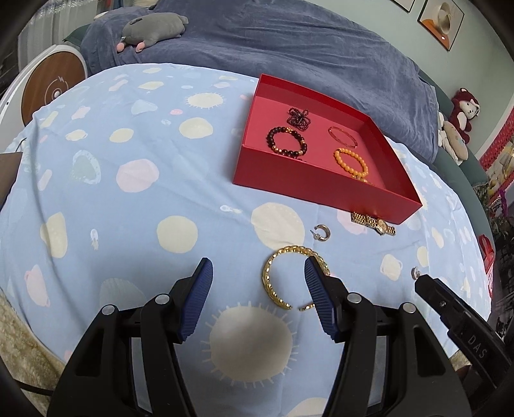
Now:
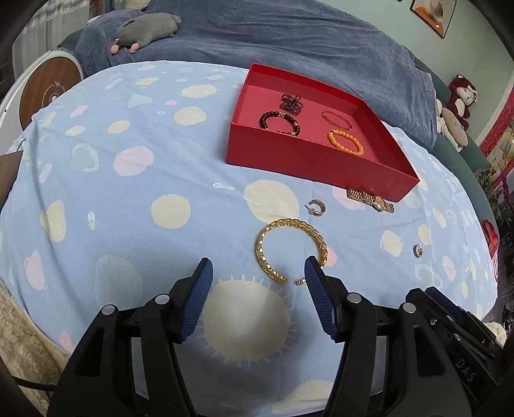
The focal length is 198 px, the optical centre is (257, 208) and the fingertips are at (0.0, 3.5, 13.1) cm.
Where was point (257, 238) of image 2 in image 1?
[264, 265]
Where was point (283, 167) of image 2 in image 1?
[290, 189]
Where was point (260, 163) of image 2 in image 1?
[267, 185]
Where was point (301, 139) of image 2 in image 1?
[309, 163]
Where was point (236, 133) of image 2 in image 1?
[246, 155]
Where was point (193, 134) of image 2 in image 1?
[199, 150]
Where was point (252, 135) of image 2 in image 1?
[263, 158]
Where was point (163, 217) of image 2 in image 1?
[169, 241]
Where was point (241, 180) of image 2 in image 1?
[248, 203]
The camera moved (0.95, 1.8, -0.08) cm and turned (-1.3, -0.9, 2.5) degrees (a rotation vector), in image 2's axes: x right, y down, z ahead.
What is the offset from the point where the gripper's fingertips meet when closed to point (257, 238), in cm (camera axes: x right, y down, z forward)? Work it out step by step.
Same point in image 1: (264, 265)
Lens distortion: small
With the camera's turn undone = (264, 265) rotated by (1.3, 0.9, -2.5) degrees = (269, 260)
Shift in y = 260 - 238 = 22 px
Pixels from centre = 260 - 208 = 52 px
Depth = (focal length * move down - pixels from centre * move ahead) / shift = (198 * 1.8 - 52 * (-0.08)) / 22 = (356.4 - (-4.16)) / 22 = 360.56 / 22 = 16.4 cm
Right of the camera = (x - centre x) * depth / focal length = (257 - 257) * 16.4 / 198 = 0.0 cm
Down from the camera = (y - centre y) * depth / focal length = (238 - 208) * 16.4 / 198 = 2.5 cm
From the fingertips = (right, down, depth) - fingertips = (0.0, 2.5, 16.4) - (0.0, 3.5, 13.1) = (0.0, -1.0, 3.3) cm
If I closed now, would that point be between the fingertips? no
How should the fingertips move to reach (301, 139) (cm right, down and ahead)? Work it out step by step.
Same point in image 1: (309, 163)
Lens distortion: too large to triangulate
Estimated depth ≈ 16.6 cm
Right of the camera ≈ 4.0 cm
Down from the camera ≈ -6.2 cm
From the fingertips = (right, down, depth) - fingertips = (4.0, -6.2, 16.6) - (0.0, 3.5, 13.1) = (4.0, -9.7, 3.5) cm
If I closed now, would that point be between the fingertips? no
